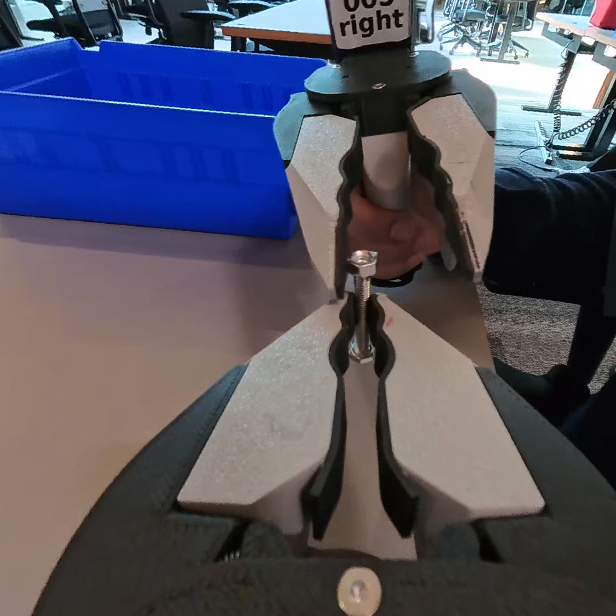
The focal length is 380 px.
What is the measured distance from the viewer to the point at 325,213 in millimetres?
127

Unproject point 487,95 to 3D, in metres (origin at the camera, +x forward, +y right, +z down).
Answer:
(0.157, 0.079, -0.091)

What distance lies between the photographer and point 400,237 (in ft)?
0.705

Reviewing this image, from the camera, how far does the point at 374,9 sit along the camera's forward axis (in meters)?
0.188

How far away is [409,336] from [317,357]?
0.027 m

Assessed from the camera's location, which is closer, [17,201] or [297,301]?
[297,301]

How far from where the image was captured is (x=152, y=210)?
0.349 m

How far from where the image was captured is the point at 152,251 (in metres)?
0.336

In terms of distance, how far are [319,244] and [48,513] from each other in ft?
0.554

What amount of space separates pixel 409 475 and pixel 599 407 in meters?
0.304

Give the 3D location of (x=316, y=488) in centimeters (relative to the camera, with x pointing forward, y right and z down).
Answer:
(6.8, 0.2, 3.3)

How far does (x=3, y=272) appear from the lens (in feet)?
1.052

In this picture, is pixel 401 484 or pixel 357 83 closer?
pixel 401 484

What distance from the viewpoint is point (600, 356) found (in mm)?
455

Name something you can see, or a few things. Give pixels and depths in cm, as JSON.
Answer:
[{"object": "nut", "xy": [364, 259], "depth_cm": 12.3}, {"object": "table", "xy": [109, 343], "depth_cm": 25.7}, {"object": "bolt", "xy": [360, 308], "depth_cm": 12.8}]

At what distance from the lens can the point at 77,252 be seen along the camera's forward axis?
338mm

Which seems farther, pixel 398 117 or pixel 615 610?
pixel 398 117

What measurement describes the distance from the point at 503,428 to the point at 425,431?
0.64 inches
